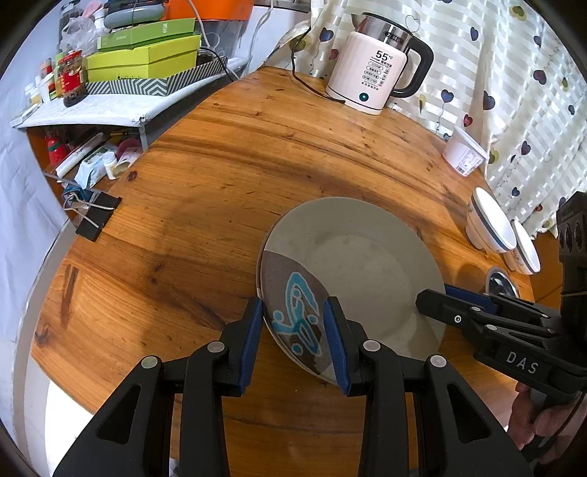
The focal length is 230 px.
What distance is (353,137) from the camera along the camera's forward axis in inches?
12.79

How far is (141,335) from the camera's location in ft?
0.392

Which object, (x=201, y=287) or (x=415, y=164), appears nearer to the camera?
(x=201, y=287)

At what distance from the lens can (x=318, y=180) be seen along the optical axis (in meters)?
0.240

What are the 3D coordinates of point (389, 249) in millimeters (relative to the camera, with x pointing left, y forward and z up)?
(-82, 178, -3)

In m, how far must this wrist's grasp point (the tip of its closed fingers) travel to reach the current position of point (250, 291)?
0.040

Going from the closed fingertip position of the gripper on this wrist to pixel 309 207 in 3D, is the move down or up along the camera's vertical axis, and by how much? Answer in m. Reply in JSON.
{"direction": "up", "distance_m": 0.063}

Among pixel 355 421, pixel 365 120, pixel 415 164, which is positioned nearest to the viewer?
pixel 355 421

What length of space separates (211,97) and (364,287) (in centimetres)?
36.8

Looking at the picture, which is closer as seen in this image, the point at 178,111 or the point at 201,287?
the point at 201,287

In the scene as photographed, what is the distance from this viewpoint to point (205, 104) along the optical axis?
11.20 inches

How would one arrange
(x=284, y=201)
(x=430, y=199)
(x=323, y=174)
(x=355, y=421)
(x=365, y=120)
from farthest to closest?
1. (x=365, y=120)
2. (x=430, y=199)
3. (x=323, y=174)
4. (x=284, y=201)
5. (x=355, y=421)

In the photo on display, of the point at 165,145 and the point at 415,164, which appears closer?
the point at 165,145

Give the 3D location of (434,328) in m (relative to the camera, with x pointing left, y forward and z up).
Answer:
(-0.109, 0.139, -0.063)

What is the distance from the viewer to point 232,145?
239 millimetres

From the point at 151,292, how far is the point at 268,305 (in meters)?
0.091

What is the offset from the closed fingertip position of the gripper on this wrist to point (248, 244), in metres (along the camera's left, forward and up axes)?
(0.034, 0.047, 0.036)

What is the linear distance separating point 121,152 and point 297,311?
0.680 meters

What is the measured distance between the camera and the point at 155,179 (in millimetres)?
188

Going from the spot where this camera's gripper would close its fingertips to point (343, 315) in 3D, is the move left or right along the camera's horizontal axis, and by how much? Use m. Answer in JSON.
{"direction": "right", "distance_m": 0.024}

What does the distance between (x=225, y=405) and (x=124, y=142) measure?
0.712 meters

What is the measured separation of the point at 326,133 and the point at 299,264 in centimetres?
24.9

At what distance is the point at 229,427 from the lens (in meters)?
0.104

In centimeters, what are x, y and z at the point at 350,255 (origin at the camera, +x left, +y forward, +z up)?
(-4.5, 16.6, -0.8)

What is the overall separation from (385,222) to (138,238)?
20.8 centimetres

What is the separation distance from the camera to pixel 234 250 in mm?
172

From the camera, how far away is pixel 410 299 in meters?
0.159
